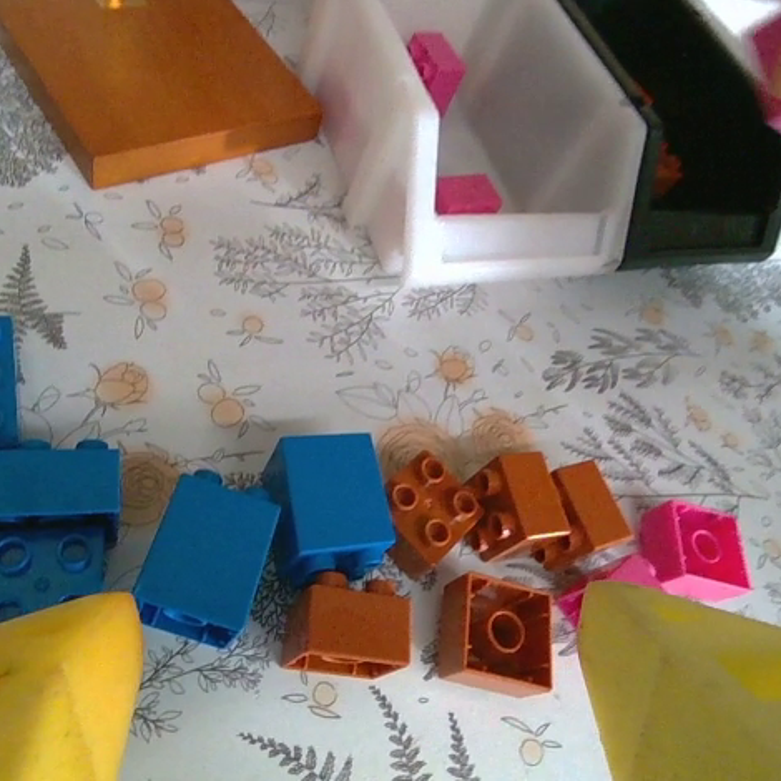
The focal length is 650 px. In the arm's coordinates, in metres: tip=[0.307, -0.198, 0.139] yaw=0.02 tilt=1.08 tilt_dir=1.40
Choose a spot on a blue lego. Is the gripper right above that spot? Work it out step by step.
Blue lego: pixel (196, 585)
Spot straight below the gripper: (225, 722)
Offset right in the image: about -0.015 m
Offset up in the image: about 0.030 m
Image right, in the arm's axes = (cos(yaw), sin(yaw)) = (cos(0.02), sin(0.02)) = (1.000, 0.020)
Image up, in the arm's axes = (-sin(yaw), cos(yaw)) = (-0.020, 1.000)
Move = offset right * image right + offset up * image up = -0.015 * (1.000, 0.020) + 0.030 * (-0.020, 1.000) = (-0.016, 0.030) m
Target = tip + move = (0.307, -0.198) + (-0.016, 0.030) = (0.291, -0.168) m
Distance to move = sqrt((-0.016)^2 + 0.030^2) = 0.034 m
Lined up (within 0.02 m)? 0.034 >= 0.02, so no
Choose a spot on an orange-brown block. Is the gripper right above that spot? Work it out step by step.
Orange-brown block: pixel (496, 627)
Spot straight below the gripper: (225, 722)
Offset right in the image: about 0.085 m
Offset up in the image: about 0.029 m
Image right, in the arm's axes = (cos(yaw), sin(yaw)) = (cos(0.02), sin(0.02)) = (1.000, 0.020)
Image up, in the arm's axes = (-sin(yaw), cos(yaw)) = (-0.020, 1.000)
Move = offset right * image right + offset up * image up = 0.085 * (1.000, 0.020) + 0.029 * (-0.020, 1.000) = (0.084, 0.031) m
Target = tip + move = (0.307, -0.198) + (0.084, 0.031) = (0.391, -0.167) m
Distance to move = sqrt(0.084^2 + 0.031^2) = 0.090 m
Lined up (within 0.02 m)? 0.090 >= 0.02, so no
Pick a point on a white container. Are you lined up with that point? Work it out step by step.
White container: pixel (539, 120)
Spot straight below the gripper: (225, 722)
Offset right in the image: about 0.129 m
Offset up in the image: about 0.277 m
Image right, in the arm's axes = (cos(yaw), sin(yaw)) = (cos(0.02), sin(0.02)) = (1.000, 0.020)
Image up, in the arm's axes = (-sin(yaw), cos(yaw)) = (-0.020, 1.000)
Move = offset right * image right + offset up * image up = 0.129 * (1.000, 0.020) + 0.277 * (-0.020, 1.000) = (0.123, 0.280) m
Target = tip + move = (0.307, -0.198) + (0.123, 0.280) = (0.430, 0.082) m
Distance to move = sqrt(0.123^2 + 0.280^2) = 0.306 m
Lined up (within 0.02 m)? 0.306 >= 0.02, so no
